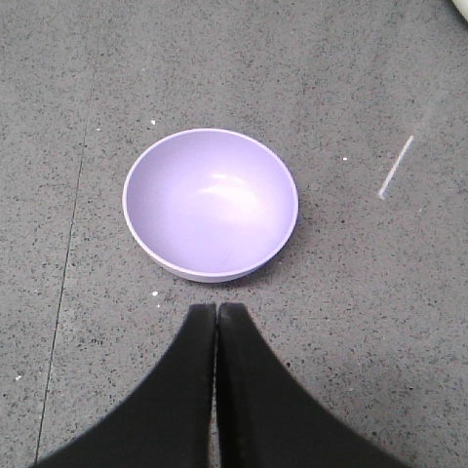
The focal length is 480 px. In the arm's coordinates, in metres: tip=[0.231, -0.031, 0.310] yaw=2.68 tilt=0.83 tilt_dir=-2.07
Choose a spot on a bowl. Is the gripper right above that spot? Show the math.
Bowl: pixel (210, 197)
Where the gripper would land: (195, 419)
Gap right in the image ~ 0.007 m
Gap up in the image ~ 0.175 m
Image right, in the arm's axes = (cos(yaw), sin(yaw)) = (cos(2.68), sin(2.68)) = (-0.895, 0.445)
Image up, in the arm's axes = (-sin(yaw), cos(yaw)) = (-0.445, -0.895)
Move = gap right * image right + gap up * image up = 0.007 * (-0.895, 0.445) + 0.175 * (-0.445, -0.895) = (-0.084, -0.154) m
New position = tip + move = (0.231, -0.031) + (-0.084, -0.154) = (0.147, -0.185) m
Length of the move = sqrt((-0.084)**2 + (-0.154)**2) = 0.175 m
Lined up (within 0.02 m)? 0.175 >= 0.02, so no
